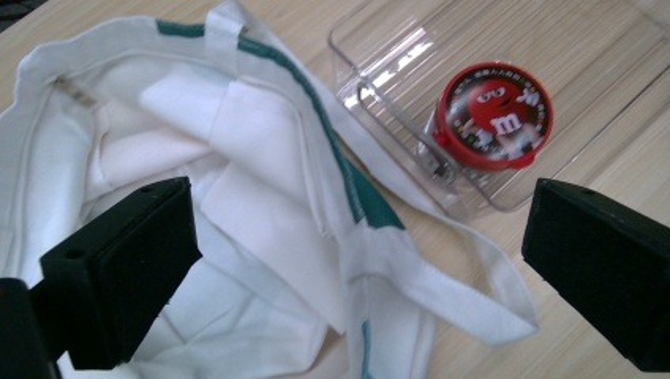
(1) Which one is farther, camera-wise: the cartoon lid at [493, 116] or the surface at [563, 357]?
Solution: the surface at [563, 357]
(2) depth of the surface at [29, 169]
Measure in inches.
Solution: 8.7 in
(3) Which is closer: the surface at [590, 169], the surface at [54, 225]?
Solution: the surface at [54, 225]
